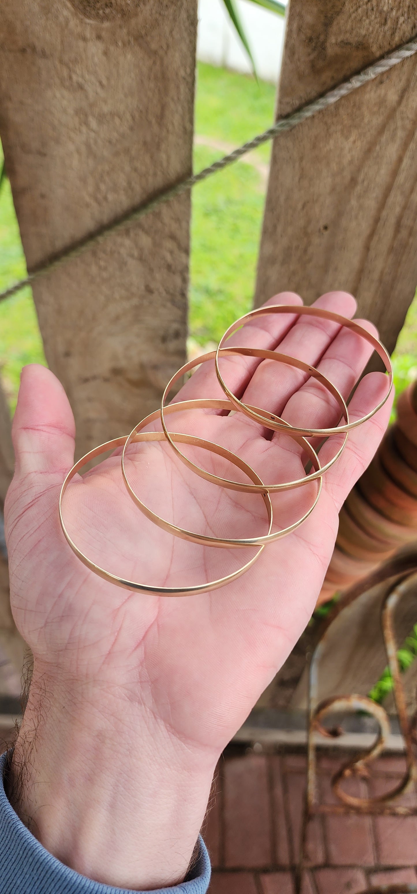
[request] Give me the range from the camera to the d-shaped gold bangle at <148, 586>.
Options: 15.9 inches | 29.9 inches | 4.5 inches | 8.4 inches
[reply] 8.4 inches
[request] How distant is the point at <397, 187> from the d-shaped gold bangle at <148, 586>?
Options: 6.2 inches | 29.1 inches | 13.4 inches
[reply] 6.2 inches
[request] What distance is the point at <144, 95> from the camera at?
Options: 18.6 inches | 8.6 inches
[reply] 8.6 inches
